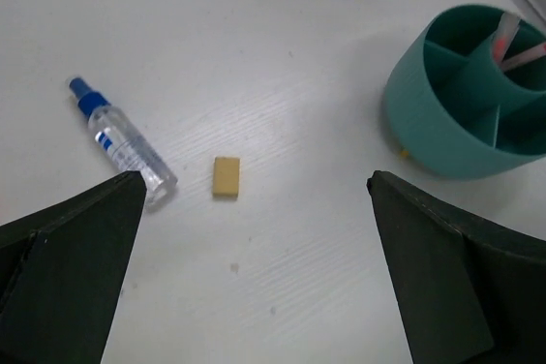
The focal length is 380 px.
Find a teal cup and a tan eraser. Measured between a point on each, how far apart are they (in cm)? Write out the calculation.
Teal cup: at (470, 119), depth: about 32.9 cm
Tan eraser: at (227, 166), depth: about 33.2 cm
Offset across the image: about 21.6 cm
Depth offset = 33.2 - 32.9 = 0.3 cm
Straight-line distance = sqrt(offset across the image^2 + depth offset^2) = sqrt(21.6^2 + 0.3^2) = 21.6 cm
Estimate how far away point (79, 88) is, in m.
0.324
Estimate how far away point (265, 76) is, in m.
0.385
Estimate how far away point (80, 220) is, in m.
0.102
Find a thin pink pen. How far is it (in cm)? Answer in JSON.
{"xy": [538, 51], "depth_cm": 30.0}
